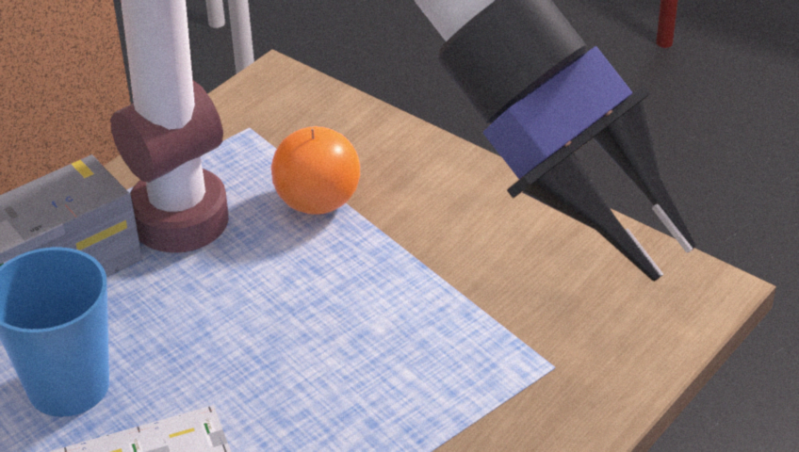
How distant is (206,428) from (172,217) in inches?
8.79

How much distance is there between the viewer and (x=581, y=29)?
104.76 inches

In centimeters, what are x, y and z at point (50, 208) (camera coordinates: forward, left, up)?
(125.0, 28.1, 1.4)

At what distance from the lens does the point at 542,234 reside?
1329 millimetres

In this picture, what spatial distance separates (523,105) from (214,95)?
0.726m

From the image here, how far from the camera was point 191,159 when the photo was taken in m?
1.280

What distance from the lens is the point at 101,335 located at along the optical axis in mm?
1150

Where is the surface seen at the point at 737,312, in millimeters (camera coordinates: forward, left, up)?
(1254, -272, -70)

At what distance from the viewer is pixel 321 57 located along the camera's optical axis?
2615 millimetres

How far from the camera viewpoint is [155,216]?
130.2 cm

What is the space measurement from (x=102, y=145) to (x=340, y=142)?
1.793 ft

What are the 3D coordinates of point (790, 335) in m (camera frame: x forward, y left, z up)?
(2.110, -0.531, -0.149)

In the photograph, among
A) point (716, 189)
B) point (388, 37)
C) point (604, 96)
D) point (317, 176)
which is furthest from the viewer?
point (388, 37)

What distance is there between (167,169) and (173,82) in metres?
0.080

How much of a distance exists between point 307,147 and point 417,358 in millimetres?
213

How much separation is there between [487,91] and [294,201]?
52.9 cm

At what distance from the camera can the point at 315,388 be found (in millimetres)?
1200

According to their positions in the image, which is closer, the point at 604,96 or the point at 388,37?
the point at 604,96

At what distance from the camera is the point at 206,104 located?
4.149 feet

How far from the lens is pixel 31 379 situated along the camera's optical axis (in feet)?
3.778

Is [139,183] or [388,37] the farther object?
[388,37]

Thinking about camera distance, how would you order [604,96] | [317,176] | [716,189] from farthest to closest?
[716,189] > [317,176] > [604,96]

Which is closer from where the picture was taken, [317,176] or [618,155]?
[618,155]
